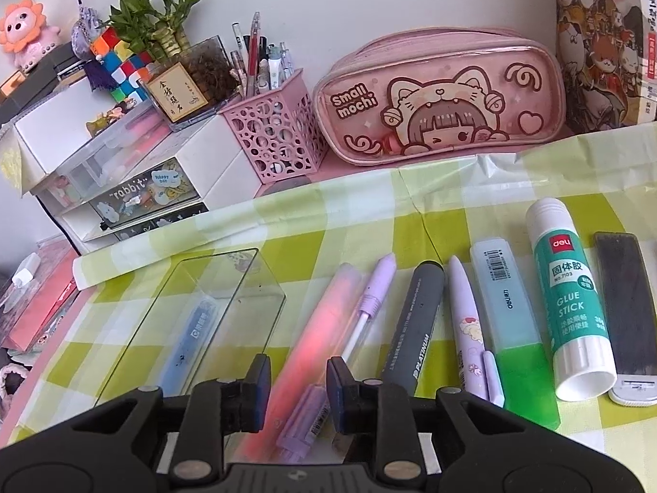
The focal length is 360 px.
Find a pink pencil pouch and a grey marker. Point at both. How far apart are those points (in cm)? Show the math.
Pink pencil pouch: pixel (438, 101), depth ≈ 25.0 cm
Grey marker: pixel (414, 327), depth ≈ 16.1 cm
Difference across the image ≈ 17.9 cm
Depth difference = 25.0 - 16.1 = 8.9 cm
Distance = sqrt(difference across the image^2 + depth difference^2) = sqrt(17.9^2 + 8.9^2) = 20.0 cm
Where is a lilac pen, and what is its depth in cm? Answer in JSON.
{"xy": [370, 298], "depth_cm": 20.3}
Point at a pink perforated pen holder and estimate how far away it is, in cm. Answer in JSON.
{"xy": [279, 139], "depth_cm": 34.5}
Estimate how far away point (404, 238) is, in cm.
23.8
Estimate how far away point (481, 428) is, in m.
0.07
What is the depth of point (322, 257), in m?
0.26
